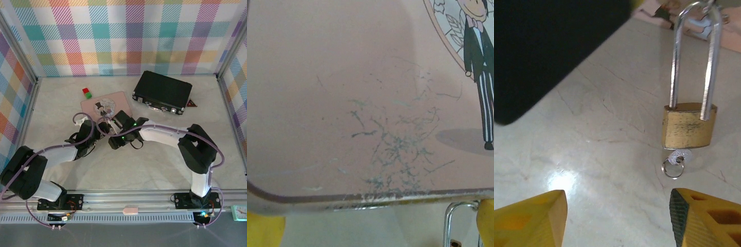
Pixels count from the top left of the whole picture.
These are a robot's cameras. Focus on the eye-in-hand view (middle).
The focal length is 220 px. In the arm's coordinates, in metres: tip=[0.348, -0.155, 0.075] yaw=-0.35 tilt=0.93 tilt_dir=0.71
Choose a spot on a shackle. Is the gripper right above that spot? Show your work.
Shackle: pixel (448, 226)
Where the gripper would land: (330, 209)
Gap right in the picture ≈ 0.098 m
Gap up in the picture ≈ -0.015 m
Picture right, in the arm's axes = (cos(yaw), sin(yaw)) = (cos(-0.35), sin(-0.35)) = (0.939, -0.343)
Picture up, in the arm's axes = (-sin(yaw), cos(yaw)) = (0.343, 0.939)
Move = gap right × picture right + gap up × picture up = 0.098 × (0.939, -0.343) + (-0.015) × (0.343, 0.939) = (0.087, -0.048) m
New position = tip + move = (0.348, -0.155) + (0.087, -0.048) = (0.435, -0.203) m
Distance to move = √(0.087² + (-0.048)²) = 0.099 m
Lined up (within 0.02 m)? 0.099 ≥ 0.02, so no
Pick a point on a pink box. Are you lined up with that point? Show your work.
Pink box: pixel (342, 94)
Where the gripper would land: (330, 209)
Gap right in the picture ≈ -0.032 m (measured parallel to the ground, though from here the point appears right of the landing spot)
Gap up in the picture ≈ 0.033 m
Picture right, in the arm's axes = (cos(yaw), sin(yaw)) = (cos(-0.35), sin(-0.35)) = (0.939, -0.343)
Picture up, in the arm's axes = (-sin(yaw), cos(yaw)) = (0.343, 0.939)
Move = gap right × picture right + gap up × picture up = -0.032 × (0.939, -0.343) + 0.033 × (0.343, 0.939) = (-0.019, 0.042) m
New position = tip + move = (0.348, -0.155) + (-0.019, 0.042) = (0.329, -0.113) m
Distance to move = √((-0.019)² + 0.042²) = 0.046 m
Lined up (within 0.02 m)? 0.046 ≥ 0.02, so no
